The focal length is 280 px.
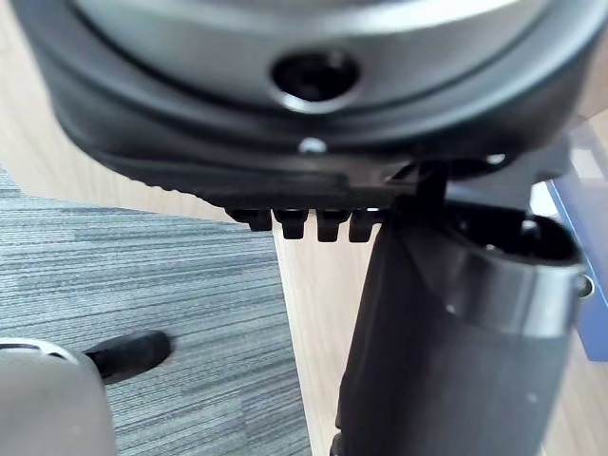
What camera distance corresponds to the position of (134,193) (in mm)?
475

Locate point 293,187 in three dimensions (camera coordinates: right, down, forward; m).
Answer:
(-0.006, -0.014, 0.069)

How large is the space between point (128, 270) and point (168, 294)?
8.2 cm

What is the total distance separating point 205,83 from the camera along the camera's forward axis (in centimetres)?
4.6

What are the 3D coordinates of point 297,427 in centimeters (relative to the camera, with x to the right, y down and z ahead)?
(-3.6, 36.3, 56.3)

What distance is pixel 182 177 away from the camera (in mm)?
62

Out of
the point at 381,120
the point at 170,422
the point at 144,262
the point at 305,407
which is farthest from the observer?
the point at 305,407

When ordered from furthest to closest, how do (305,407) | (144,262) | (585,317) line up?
(305,407)
(144,262)
(585,317)

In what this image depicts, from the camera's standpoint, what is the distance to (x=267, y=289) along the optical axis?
0.617 m

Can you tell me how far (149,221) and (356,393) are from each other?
0.599m

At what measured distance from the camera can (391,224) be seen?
2.46 inches

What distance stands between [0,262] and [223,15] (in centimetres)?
63.2

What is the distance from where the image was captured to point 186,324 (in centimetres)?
53.1

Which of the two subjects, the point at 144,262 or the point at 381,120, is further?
the point at 144,262

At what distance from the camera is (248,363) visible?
55.8 cm

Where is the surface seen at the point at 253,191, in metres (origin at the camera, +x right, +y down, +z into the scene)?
(-0.016, -0.013, 0.071)

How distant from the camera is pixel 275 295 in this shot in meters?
0.620

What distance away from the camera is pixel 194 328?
0.534 m

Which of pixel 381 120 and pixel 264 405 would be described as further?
pixel 264 405

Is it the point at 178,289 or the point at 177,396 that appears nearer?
the point at 177,396

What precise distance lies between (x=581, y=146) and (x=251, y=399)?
616 millimetres

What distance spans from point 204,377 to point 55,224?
1.225 feet

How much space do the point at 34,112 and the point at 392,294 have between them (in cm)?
41.4
